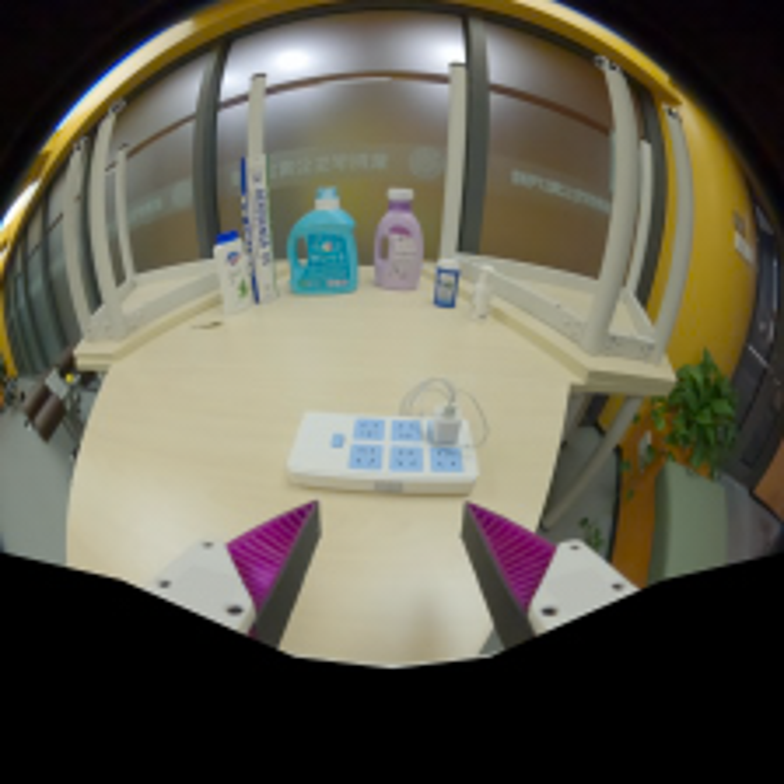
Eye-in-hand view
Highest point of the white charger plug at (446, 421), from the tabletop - 7 cm
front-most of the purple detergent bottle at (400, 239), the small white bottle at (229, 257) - The small white bottle
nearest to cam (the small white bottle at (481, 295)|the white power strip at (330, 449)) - The white power strip
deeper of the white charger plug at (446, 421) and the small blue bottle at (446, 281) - The small blue bottle
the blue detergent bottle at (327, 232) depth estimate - 65 cm
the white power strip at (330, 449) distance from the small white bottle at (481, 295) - 47 cm
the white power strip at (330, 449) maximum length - 20 cm
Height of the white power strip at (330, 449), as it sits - 3 cm
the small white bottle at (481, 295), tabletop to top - 12 cm
